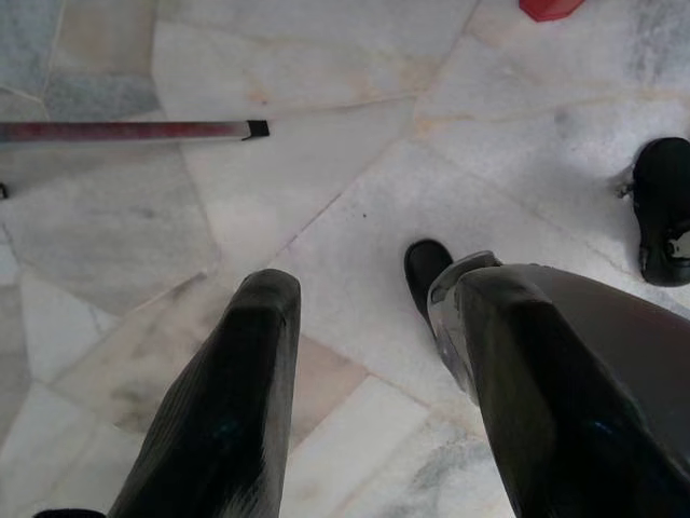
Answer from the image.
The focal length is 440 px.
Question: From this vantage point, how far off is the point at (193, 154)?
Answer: 0.617 m

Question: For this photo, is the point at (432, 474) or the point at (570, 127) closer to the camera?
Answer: the point at (570, 127)

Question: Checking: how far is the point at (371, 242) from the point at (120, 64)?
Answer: 0.430 m

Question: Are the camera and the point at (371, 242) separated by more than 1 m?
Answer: no

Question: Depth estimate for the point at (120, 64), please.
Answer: 0.606 m

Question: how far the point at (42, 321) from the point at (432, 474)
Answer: 0.655 m

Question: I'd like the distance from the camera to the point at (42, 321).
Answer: 0.685 m

